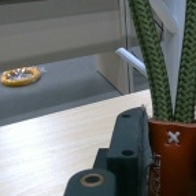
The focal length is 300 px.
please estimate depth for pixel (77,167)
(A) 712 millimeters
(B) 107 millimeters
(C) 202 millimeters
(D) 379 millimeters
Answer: D
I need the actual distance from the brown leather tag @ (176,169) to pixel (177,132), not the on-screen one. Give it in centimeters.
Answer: 1.2 centimeters
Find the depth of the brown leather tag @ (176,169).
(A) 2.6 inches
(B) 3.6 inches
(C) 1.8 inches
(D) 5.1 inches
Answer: B
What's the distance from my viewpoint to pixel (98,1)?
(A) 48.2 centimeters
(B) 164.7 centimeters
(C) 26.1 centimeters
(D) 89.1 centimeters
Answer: B
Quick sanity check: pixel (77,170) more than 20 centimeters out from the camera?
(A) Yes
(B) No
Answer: A
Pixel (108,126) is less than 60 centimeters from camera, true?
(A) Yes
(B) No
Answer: A
